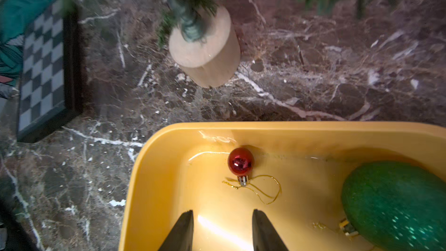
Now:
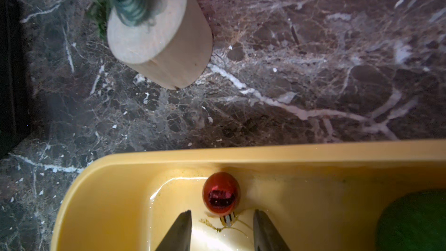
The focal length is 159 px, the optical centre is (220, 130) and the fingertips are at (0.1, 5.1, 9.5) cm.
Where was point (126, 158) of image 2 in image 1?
[186, 126]
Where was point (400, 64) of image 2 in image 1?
[371, 85]
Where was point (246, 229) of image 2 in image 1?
[255, 189]
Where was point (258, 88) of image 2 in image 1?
[272, 92]
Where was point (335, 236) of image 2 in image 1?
[317, 196]
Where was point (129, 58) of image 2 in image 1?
[186, 63]
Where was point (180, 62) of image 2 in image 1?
[218, 69]
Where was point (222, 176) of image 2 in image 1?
[243, 150]
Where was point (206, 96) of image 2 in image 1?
[232, 95]
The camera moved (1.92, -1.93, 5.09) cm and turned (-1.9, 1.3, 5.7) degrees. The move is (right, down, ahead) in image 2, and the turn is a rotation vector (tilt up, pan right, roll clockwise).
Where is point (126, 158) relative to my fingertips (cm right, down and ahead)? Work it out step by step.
In image 1: (186, 126)
Lens distortion: small
With the camera's turn undone = (186, 126) rotated by (1.9, -1.3, -5.7) degrees = (182, 124)
Shift in x = 182 − 126 = 56 px
Pixels from centre = 182 − 220 = -38 px
Depth = (focal length × move right − pixels from centre × move ahead) ÷ shift = (159 × 1.92 − (-38) × 5.09) ÷ 56 = (305.28 − (-193.42)) ÷ 56 = 498.7 ÷ 56 = 8.9 cm
Right of the camera = (x − centre x) × depth ÷ focal length = (126 − 220) × 8.9 ÷ 159 = -5.3 cm
Down from the camera = (y − centre y) × depth ÷ focal length = (158 − 130) × 8.9 ÷ 159 = 1.6 cm
Offset = (right, down, depth) − fingertips = (-5.3, 1.6, 8.9) − (0.1, 5.1, 9.5) = (-5.4, -3.5, -0.6) cm
Between the fingers? no
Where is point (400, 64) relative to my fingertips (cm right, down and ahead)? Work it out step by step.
In image 1: (371, 85)
Lens distortion: small
With the camera's turn undone = (371, 85) rotated by (1.9, -1.3, -5.7) degrees = (361, 66)
Shift in x = 361 − 400 = -39 px
Pixels from centre = 361 − 220 = 141 px
Depth = (focal length × move right − pixels from centre × move ahead) ÷ shift = (159 × 1.92 − 141 × 5.09) ÷ (-39) = (305.28 − 717.69) ÷ (-39) = -412.41 ÷ (-39) = 10.6 cm
Right of the camera ≈ 12.1 cm
Down from the camera ≈ -4.1 cm
Offset = (right, down, depth) − fingertips = (12.1, -4.1, 10.6) − (0.1, 5.1, 9.5) = (12.0, -9.2, 1.1) cm
Between the fingers? no
